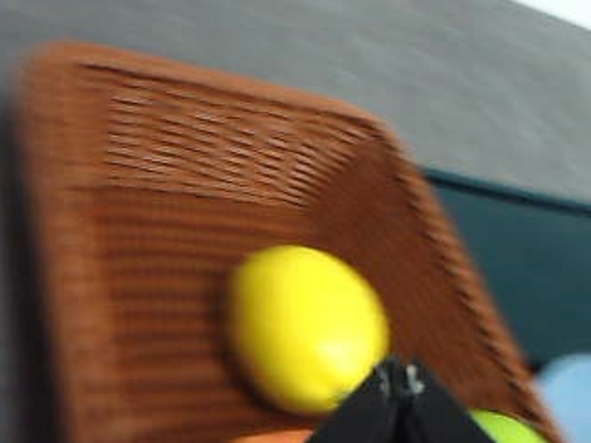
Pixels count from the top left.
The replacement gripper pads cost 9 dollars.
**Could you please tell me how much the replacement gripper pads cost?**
The replacement gripper pads cost 9 dollars.

**what is distance of the surface at (156,399) to the camera
(Unit: cm) Just the number.**
33

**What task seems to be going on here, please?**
Picking or placing fruit-like items.

**What is the distance between the camera and the basket at pixel (147,237)? (Unit: cm) Just the number.**
39

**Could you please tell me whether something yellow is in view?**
Yes, there is something yellow in view.

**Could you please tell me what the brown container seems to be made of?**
Wicker, or plastic resembling it.

